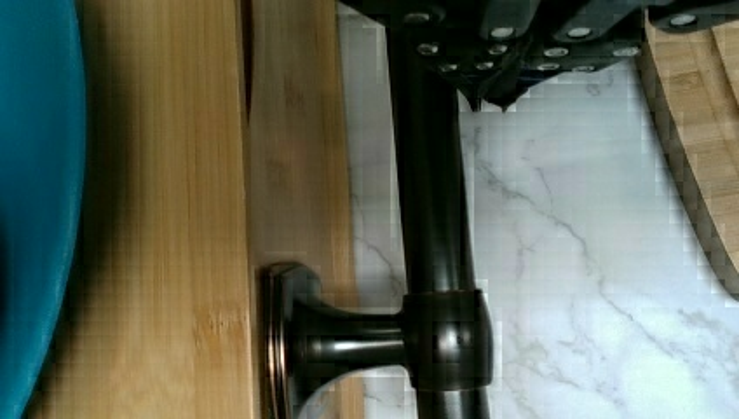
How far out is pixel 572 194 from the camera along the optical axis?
21.9 cm

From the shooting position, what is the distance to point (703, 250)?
0.207m

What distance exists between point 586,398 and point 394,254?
9.5 cm

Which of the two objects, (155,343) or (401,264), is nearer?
(155,343)

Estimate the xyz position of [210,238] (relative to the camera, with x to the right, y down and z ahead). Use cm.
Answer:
(-3.7, 0.8, 12.0)

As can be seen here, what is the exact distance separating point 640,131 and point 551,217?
0.049 m

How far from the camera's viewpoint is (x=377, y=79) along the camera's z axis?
241mm

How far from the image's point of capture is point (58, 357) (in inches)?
4.86

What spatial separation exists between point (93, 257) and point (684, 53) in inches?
8.44

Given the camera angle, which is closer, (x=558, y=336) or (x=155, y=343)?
(x=155, y=343)

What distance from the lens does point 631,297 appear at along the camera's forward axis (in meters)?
0.211

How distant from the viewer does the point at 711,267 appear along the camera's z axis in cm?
20.6

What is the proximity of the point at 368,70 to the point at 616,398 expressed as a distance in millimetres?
169

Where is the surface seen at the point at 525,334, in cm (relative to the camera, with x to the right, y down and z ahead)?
(6.0, 5.3, 21.8)

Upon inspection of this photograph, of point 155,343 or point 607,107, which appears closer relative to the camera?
point 155,343

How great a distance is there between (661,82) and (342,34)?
13.5cm

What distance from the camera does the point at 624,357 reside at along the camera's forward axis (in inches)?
8.27

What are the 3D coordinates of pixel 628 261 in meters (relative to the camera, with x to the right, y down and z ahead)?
(0.099, 0.023, 0.213)

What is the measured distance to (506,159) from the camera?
226 millimetres

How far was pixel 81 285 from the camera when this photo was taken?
0.406ft
